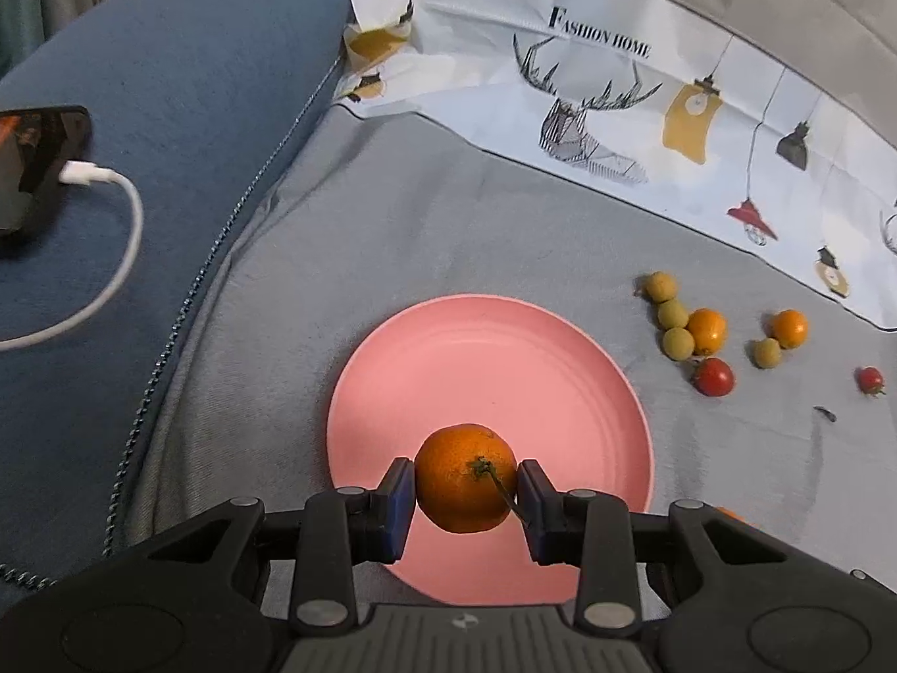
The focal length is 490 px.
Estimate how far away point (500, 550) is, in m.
0.262
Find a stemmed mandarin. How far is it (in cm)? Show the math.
Location: (466, 479)
Edges: (463, 423), (470, 533)
Size in pixels = √((470 − 463)² + (533 − 423)²) = 110 px
Real size ≈ 3.2 cm
Distance = focal length × real size ÷ size in pixels = 490 × 3.2 ÷ 110 = 14.3 cm
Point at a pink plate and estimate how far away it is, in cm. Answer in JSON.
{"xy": [449, 360], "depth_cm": 31.2}
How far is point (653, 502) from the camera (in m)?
0.303
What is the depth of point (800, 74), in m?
0.445
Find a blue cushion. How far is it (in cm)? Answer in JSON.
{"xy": [153, 110], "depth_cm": 19.4}
